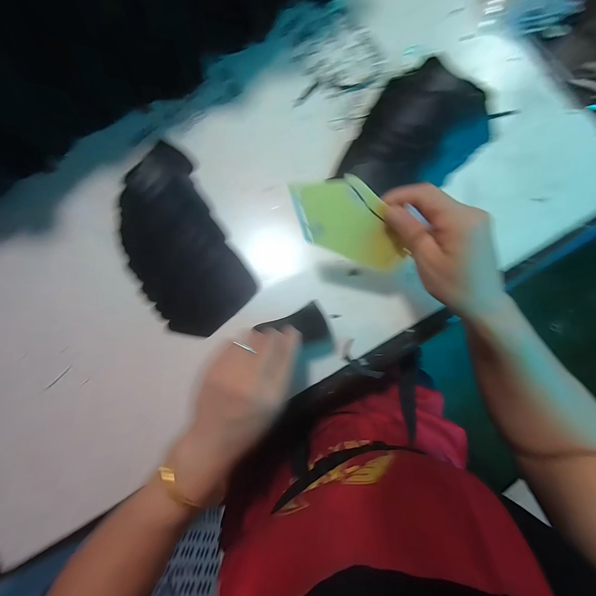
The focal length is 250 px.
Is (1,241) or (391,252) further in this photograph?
(1,241)

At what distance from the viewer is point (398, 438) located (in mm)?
335

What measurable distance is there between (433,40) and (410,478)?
1.814ft

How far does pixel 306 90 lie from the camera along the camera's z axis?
367mm

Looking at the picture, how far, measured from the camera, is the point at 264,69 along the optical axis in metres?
0.374

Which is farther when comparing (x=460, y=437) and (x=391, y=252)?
(x=460, y=437)

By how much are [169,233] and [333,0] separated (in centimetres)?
43.1

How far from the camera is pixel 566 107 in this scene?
335 mm

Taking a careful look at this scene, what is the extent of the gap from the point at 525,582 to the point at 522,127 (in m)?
0.462

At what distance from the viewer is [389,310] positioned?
1.036 feet

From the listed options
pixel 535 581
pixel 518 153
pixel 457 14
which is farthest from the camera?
pixel 457 14

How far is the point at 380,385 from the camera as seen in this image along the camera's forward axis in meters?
0.416

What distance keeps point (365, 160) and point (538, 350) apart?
0.280 meters

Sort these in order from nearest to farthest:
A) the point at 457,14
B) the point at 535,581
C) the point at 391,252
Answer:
the point at 535,581, the point at 391,252, the point at 457,14

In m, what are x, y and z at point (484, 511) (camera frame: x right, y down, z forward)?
(0.128, 0.147, 0.174)

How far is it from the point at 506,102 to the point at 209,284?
46.3 cm

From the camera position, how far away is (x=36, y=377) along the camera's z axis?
325mm

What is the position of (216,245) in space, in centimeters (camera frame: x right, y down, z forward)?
(-11.1, -7.1, 34.4)

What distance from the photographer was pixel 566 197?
1.052 feet

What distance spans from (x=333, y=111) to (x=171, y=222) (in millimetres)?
275

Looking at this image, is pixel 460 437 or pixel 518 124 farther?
pixel 460 437

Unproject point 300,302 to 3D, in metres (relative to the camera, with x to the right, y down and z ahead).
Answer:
(0.003, 0.006, 0.331)

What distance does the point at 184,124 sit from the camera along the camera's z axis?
368 millimetres
